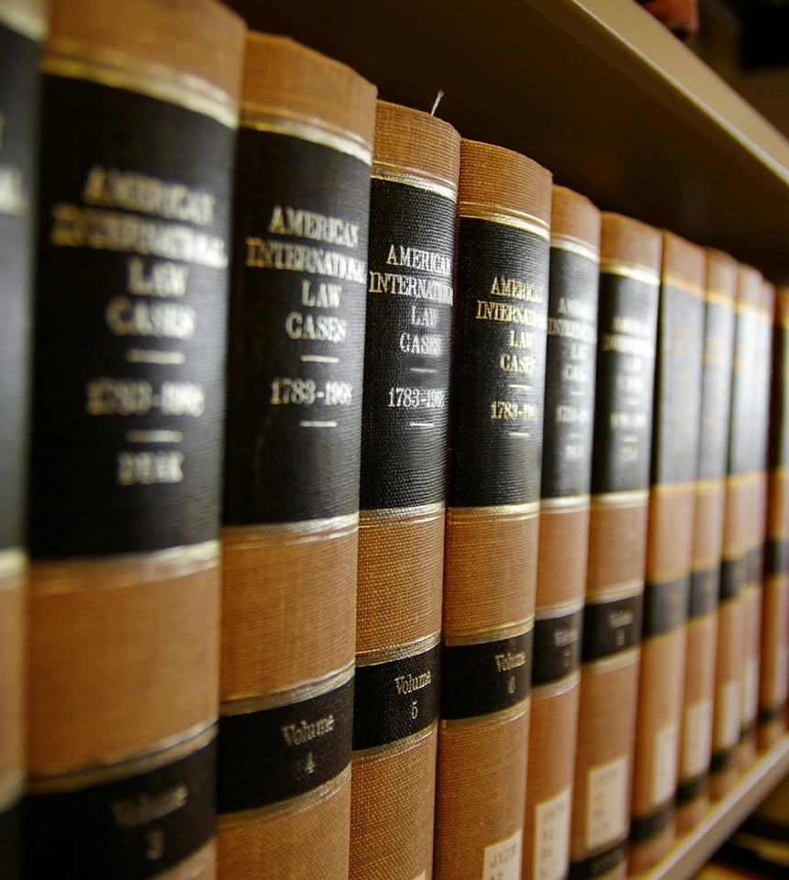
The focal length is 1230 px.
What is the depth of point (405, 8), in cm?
39.6
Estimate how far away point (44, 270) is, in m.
0.273
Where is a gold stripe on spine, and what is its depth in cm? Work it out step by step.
Pixel: (123, 763)
Edge pixels: (29, 790), (215, 735)
Size in pixels = sqrt((215 - 29)^2 + (790 - 735)^2) = 194 px
Actual size: about 4.5 cm
Distance = focal length * actual size / size in pixels = 1230 * 4.5 / 194 = 28.5 cm
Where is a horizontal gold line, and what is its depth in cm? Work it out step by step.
Pixel: (140, 80)
Edge pixels: (50, 52), (234, 109)
Size in pixels = sqrt((234 - 50)^2 + (109 - 52)^2) = 193 px
Actual size: about 4.4 cm
Distance = focal length * actual size / size in pixels = 1230 * 4.4 / 193 = 28.0 cm
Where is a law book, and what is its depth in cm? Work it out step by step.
Pixel: (666, 548)
Edge pixels: (643, 869), (684, 241)
Size in pixels = sqrt((684 - 643)^2 + (869 - 241)^2) = 629 px
Actual size: about 27.5 cm
Distance = focal length * actual size / size in pixels = 1230 * 27.5 / 629 = 53.8 cm
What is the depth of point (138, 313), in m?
0.281
